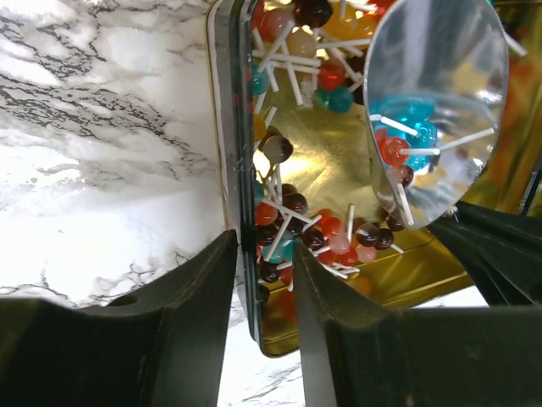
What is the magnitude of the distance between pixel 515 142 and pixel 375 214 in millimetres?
92

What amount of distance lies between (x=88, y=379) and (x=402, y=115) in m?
0.15

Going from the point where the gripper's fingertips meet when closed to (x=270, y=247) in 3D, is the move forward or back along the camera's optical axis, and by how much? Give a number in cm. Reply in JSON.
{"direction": "forward", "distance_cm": 3.7}

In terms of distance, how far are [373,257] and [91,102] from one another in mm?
187

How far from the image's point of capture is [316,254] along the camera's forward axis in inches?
8.27

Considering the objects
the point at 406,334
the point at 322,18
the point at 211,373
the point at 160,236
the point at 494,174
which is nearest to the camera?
the point at 406,334

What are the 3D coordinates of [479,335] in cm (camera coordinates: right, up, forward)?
(2.0, -1.2, 3.2)

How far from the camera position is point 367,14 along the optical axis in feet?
0.50

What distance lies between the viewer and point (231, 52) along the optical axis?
10.6cm

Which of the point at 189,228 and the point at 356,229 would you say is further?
the point at 356,229

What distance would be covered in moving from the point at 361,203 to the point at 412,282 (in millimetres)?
68

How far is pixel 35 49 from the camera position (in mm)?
125

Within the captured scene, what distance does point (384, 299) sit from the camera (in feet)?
0.70

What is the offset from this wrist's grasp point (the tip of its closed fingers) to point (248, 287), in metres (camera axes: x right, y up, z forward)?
(-0.005, -0.019, 0.007)

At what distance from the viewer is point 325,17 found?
0.14 m

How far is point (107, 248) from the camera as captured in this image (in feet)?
0.56

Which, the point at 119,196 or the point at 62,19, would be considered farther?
the point at 119,196

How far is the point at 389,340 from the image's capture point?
32mm

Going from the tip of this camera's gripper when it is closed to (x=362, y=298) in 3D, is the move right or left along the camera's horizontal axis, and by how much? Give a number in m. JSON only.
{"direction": "right", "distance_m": 0.029}

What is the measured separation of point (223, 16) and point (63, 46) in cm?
6.5

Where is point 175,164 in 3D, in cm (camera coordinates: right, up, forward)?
(-4.9, 2.2, 16.5)

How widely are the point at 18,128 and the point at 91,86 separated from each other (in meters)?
0.03

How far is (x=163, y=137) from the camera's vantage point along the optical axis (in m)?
0.16

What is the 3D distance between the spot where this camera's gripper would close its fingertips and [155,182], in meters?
0.06

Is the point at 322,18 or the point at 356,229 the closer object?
the point at 322,18

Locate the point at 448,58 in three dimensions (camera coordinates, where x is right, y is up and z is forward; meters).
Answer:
(0.068, 0.058, 0.128)

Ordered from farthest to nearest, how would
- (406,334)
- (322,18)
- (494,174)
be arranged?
1. (494,174)
2. (322,18)
3. (406,334)
